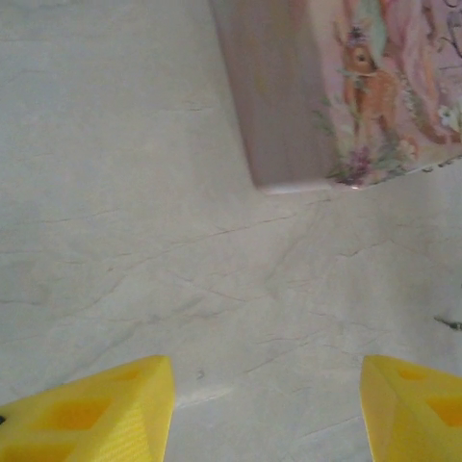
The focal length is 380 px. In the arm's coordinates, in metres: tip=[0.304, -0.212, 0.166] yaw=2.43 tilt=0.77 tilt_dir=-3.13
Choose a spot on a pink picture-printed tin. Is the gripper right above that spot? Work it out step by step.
Pink picture-printed tin: pixel (358, 93)
Spot straight below the gripper: (112, 300)
Error right in the picture ≈ 0.100 m
Error up in the picture ≈ 0.110 m
Picture right, in the arm's axes = (cos(yaw), sin(yaw)) = (cos(2.43), sin(2.43)) = (-0.757, 0.653)
Picture up, in the arm's axes = (-sin(yaw), cos(yaw)) = (-0.653, -0.757)
Move = error right * picture right + error up * picture up = 0.100 * (-0.757, 0.653) + 0.110 * (-0.653, -0.757) = (-0.148, -0.018) m
Goal = tip + move = (0.304, -0.212) + (-0.148, -0.018) = (0.156, -0.230) m
Length of the move = sqrt((-0.148)^2 + (-0.018)^2) = 0.149 m
Lined up (within 0.02 m)? 0.149 >= 0.02, so no
